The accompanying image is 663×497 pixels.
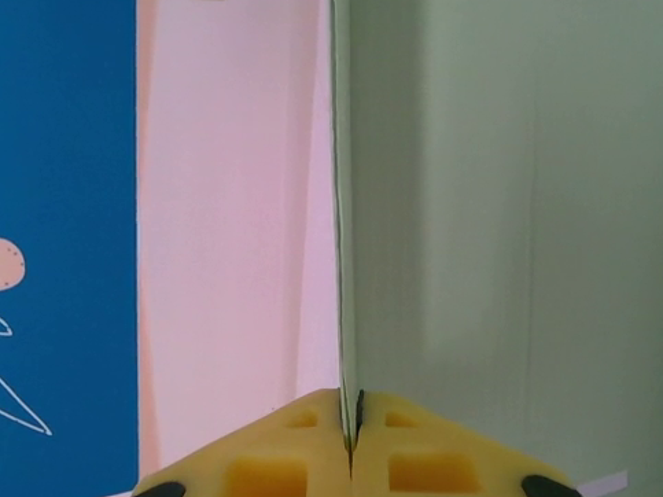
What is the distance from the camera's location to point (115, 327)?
1.313ft

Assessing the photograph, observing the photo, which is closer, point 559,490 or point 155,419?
point 559,490

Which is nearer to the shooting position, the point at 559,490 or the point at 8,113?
the point at 559,490

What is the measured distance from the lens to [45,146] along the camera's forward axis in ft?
1.160

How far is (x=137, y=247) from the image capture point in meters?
0.393

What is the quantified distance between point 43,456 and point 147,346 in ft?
0.346

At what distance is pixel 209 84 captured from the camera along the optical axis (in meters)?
0.384

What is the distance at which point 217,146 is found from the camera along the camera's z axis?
0.396 m

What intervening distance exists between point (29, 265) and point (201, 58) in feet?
0.602

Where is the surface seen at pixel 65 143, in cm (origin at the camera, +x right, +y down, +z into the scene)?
(-17.7, -7.0, 35.8)

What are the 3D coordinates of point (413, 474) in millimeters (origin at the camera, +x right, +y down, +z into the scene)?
(11, 30, 73)

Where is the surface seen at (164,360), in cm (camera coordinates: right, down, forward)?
(-12.8, 8.5, 42.1)

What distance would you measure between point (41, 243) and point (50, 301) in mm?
41

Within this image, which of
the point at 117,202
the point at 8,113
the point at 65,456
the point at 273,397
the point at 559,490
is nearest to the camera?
the point at 559,490

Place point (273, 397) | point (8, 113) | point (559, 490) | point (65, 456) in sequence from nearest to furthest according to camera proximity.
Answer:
point (559, 490), point (8, 113), point (65, 456), point (273, 397)

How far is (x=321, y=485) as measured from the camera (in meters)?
0.065

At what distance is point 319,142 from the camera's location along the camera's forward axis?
39.8 cm

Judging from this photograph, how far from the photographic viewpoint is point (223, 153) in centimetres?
39.9

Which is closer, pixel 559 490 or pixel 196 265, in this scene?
pixel 559 490

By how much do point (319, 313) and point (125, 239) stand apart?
0.492 ft

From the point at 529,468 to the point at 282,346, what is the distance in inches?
15.77

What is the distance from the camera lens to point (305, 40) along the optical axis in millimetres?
400

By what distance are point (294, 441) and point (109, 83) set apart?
347 millimetres
